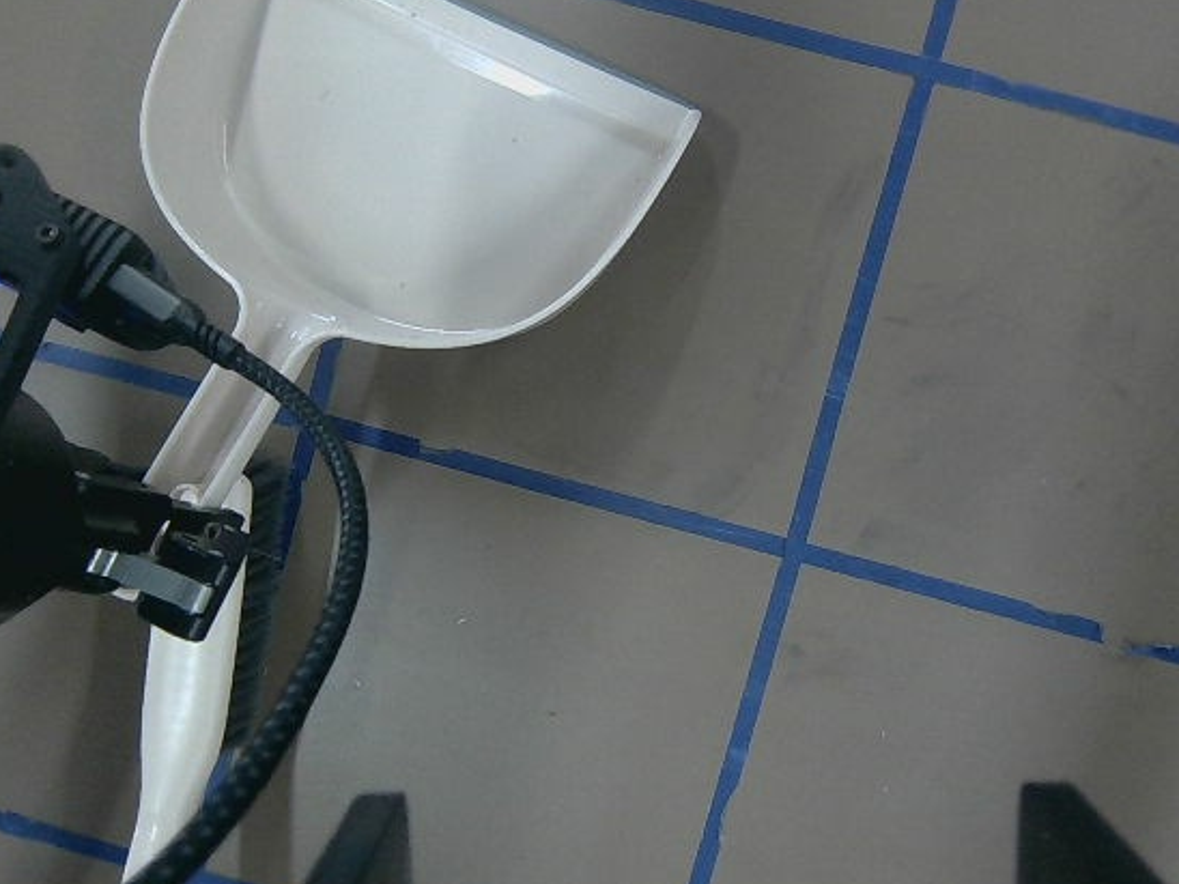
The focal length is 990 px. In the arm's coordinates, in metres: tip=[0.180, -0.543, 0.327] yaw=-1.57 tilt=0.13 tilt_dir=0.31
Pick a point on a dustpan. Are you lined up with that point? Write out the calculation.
Dustpan: at (401, 173)
Going straight down, the gripper lands at: (691, 588)
Gap right in the picture ≈ -0.136 m
Gap up in the picture ≈ 0.203 m
Picture right, in the arm's axes = (cos(yaw), sin(yaw)) = (cos(-1.57), sin(-1.57)) = (0.001, -1.000)
Picture up, in the arm's axes = (-sin(yaw), cos(yaw)) = (1.000, 0.001)
Move = gap right · picture right + gap up · picture up = -0.136 · (0.001, -1.000) + 0.203 · (1.000, 0.001) = (0.203, 0.136) m
New position = tip + move = (0.180, -0.543) + (0.203, 0.136) = (0.383, -0.407) m
Length of the move = √(0.203² + 0.136²) = 0.244 m
Lined up (within 0.02 m)? 0.244 ≥ 0.02, so no
